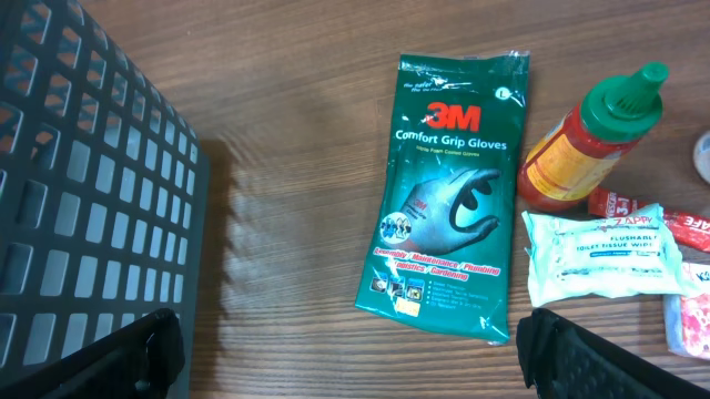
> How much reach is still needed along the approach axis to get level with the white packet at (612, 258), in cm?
17.4 cm
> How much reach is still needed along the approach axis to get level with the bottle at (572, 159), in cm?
17.4 cm
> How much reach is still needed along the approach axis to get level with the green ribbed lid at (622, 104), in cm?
14.3 cm
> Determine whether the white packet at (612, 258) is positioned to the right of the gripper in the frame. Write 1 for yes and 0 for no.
1
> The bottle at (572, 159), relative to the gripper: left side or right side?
right
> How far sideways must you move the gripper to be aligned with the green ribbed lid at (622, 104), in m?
right 0.157 m
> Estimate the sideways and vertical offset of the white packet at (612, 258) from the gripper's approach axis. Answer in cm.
right 21.3 cm, down 10.2 cm
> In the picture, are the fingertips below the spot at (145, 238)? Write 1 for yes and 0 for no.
1
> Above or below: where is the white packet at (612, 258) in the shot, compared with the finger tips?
above
